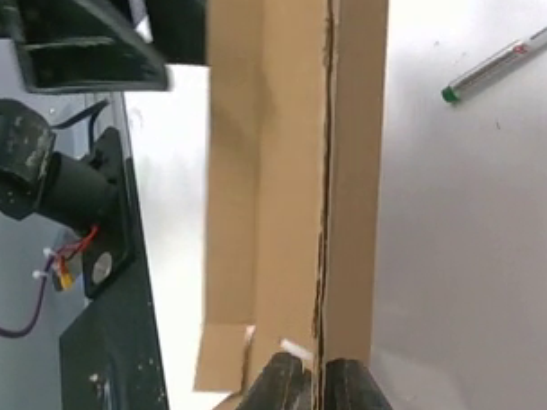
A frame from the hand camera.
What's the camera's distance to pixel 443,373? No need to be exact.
14 inches
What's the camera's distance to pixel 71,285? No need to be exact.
28 inches
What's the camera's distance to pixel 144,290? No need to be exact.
24 inches
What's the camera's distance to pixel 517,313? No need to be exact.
13 inches
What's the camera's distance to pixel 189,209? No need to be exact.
24 inches
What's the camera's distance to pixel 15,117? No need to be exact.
25 inches
